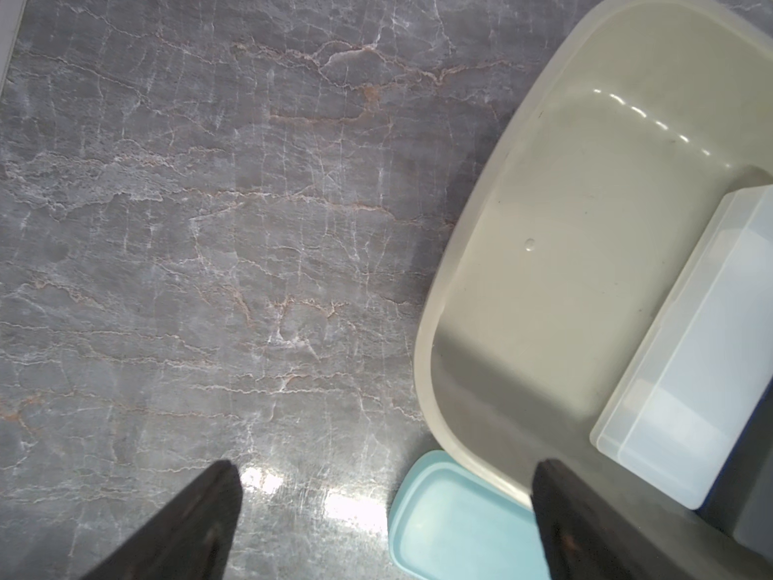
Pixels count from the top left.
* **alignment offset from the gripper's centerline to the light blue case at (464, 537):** right: 6 centimeters, down: 15 centimeters
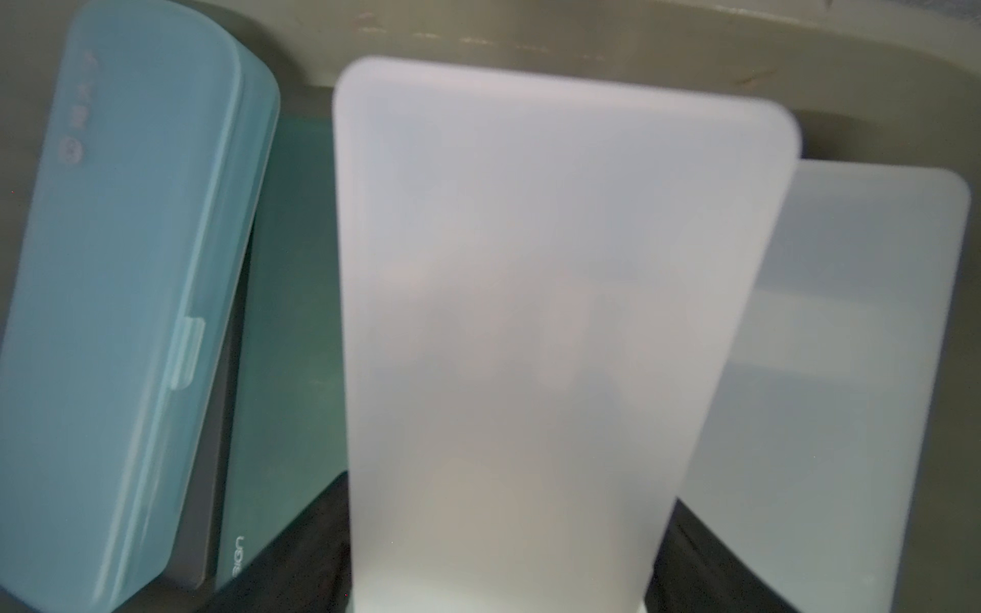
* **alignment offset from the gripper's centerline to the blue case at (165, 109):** left: 11 centimeters, up: 9 centimeters
